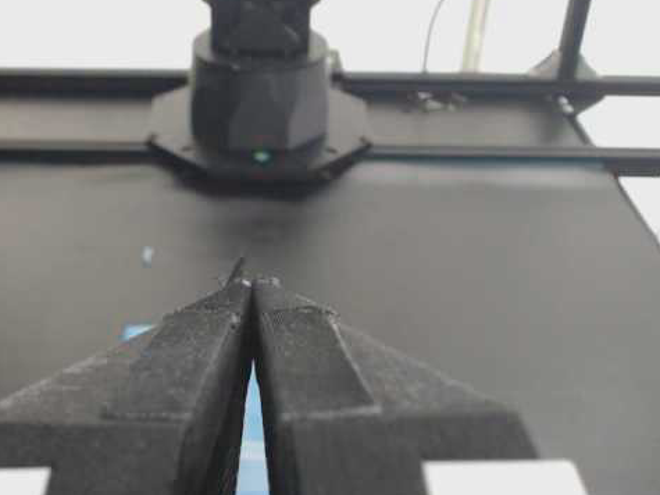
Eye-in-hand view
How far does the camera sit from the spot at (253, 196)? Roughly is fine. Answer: Around 27 inches.
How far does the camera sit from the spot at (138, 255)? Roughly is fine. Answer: Around 24 inches.
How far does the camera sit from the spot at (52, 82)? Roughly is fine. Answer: Around 34 inches.
